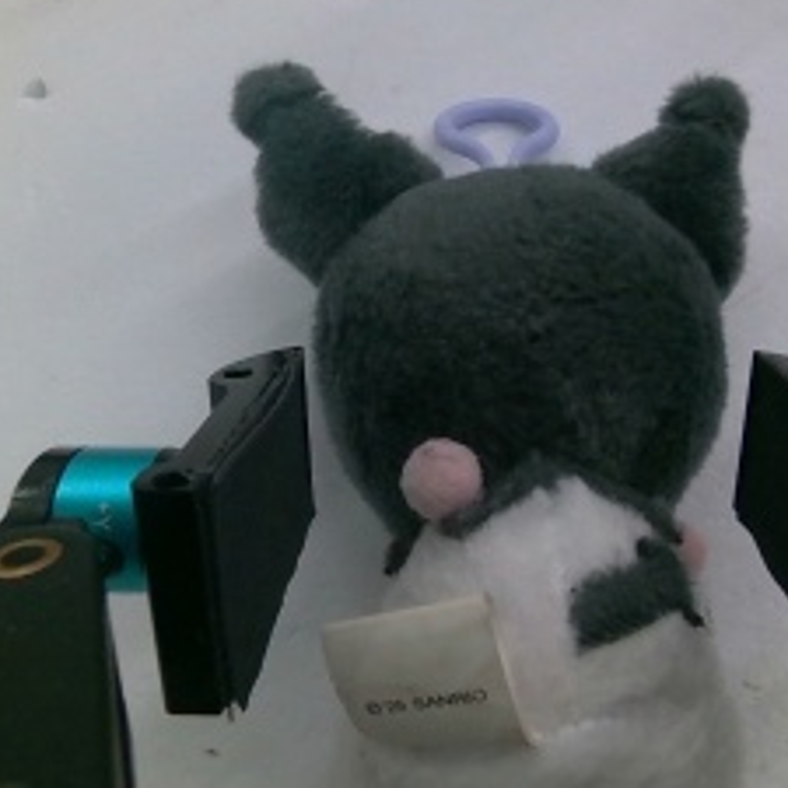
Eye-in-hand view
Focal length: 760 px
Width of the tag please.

0.017 meters

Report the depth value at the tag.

0.075 meters

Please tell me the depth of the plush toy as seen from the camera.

0.100 meters

